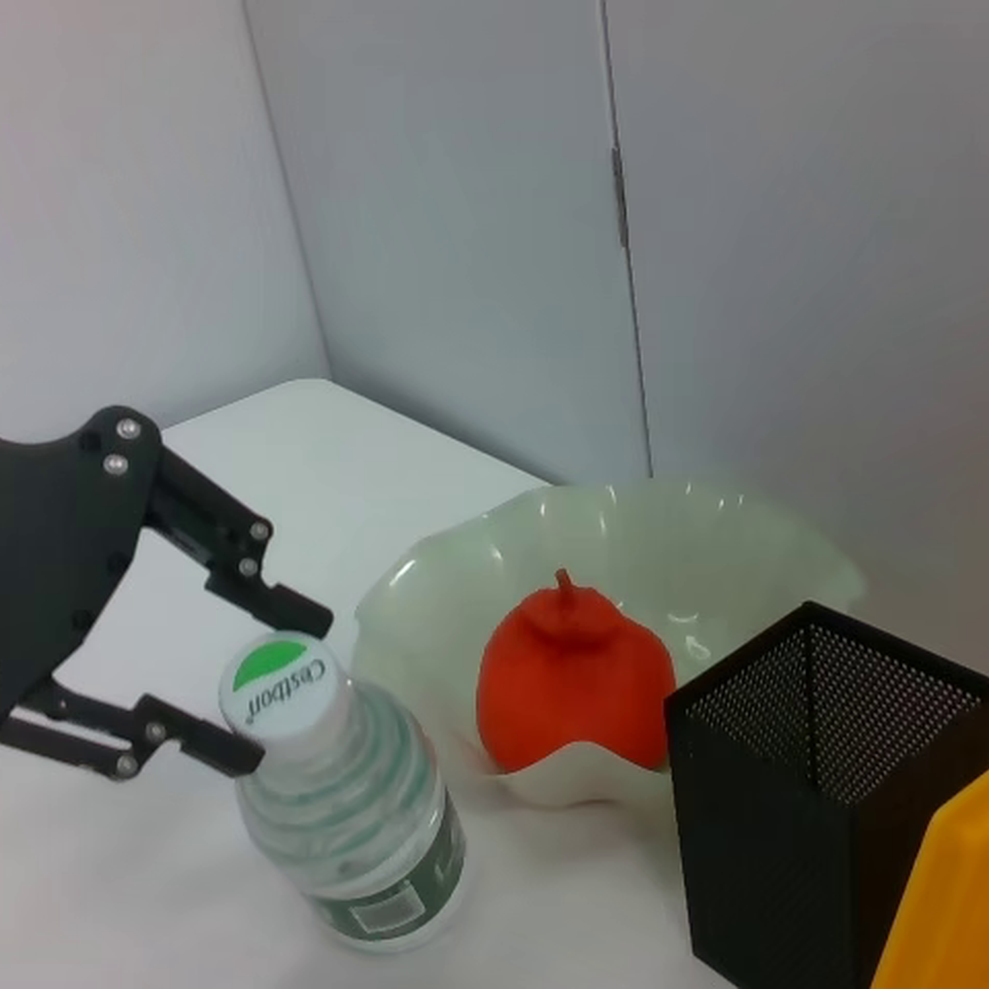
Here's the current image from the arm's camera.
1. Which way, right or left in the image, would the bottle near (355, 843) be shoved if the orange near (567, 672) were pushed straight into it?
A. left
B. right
A
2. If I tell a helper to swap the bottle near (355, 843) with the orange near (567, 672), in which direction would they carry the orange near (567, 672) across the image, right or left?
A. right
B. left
B
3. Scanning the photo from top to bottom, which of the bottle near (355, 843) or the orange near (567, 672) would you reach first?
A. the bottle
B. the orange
B
